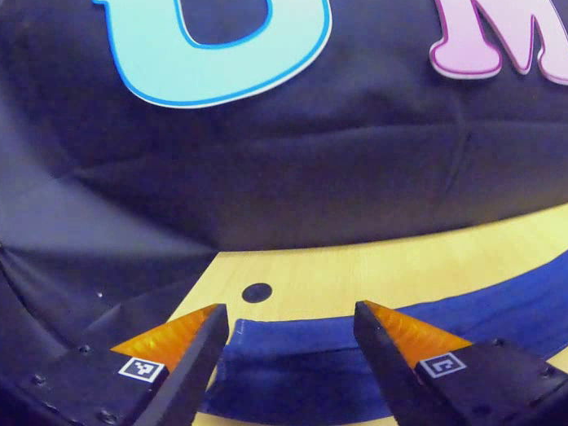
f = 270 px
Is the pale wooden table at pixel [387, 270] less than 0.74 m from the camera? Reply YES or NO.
YES
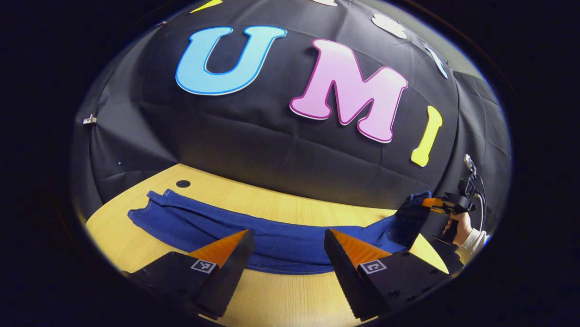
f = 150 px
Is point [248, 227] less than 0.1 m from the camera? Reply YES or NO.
NO
